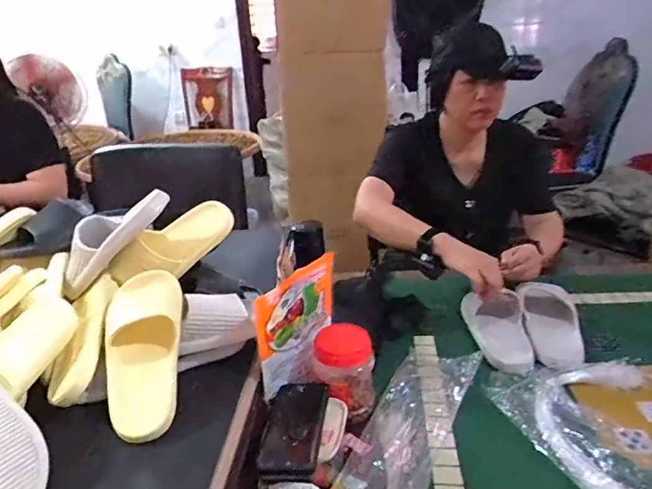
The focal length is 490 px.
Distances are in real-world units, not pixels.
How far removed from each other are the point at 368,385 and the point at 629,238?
1499mm

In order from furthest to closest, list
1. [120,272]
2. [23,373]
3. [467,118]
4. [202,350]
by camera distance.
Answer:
[467,118] > [120,272] > [202,350] > [23,373]

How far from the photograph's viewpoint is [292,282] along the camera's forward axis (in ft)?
2.436

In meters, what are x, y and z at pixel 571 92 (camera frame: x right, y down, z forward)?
(1.196, -0.743, 2.405)

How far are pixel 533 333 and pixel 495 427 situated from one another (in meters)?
0.253

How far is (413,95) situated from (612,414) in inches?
81.67

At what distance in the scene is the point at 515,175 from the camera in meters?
1.288

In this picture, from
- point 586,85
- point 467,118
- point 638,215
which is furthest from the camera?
point 586,85

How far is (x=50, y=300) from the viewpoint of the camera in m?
0.715

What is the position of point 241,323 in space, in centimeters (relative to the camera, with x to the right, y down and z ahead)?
(-12.4, 11.7, 73.0)

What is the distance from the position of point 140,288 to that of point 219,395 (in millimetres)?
197

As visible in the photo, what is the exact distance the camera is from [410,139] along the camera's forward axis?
1.234 metres

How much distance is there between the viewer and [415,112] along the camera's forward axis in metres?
2.701

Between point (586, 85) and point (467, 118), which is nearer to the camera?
point (467, 118)

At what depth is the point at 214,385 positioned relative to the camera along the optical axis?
0.721 meters

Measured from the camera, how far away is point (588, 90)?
2399 millimetres

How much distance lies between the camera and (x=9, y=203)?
1463mm

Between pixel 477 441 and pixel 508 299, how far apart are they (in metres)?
0.360

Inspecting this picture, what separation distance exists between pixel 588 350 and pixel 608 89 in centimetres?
202.9

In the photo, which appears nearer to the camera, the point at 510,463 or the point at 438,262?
the point at 510,463

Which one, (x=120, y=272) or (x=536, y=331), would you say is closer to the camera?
(x=120, y=272)

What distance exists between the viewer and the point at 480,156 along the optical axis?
117.8 centimetres

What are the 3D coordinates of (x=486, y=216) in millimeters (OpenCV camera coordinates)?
(440, -76, 1353)
